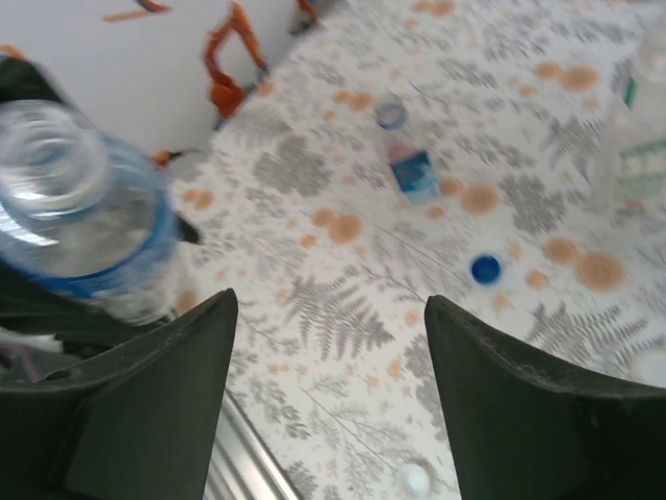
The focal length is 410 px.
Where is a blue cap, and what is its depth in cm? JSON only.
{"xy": [484, 269], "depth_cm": 44.1}
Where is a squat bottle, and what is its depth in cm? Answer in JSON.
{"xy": [73, 208], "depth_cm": 13.6}
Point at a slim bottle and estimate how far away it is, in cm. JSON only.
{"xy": [406, 161], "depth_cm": 41.9}
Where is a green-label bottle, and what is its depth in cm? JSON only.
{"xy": [638, 135], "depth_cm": 30.8}
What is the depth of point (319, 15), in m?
0.847
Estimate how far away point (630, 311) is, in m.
0.374
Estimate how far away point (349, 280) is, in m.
0.512
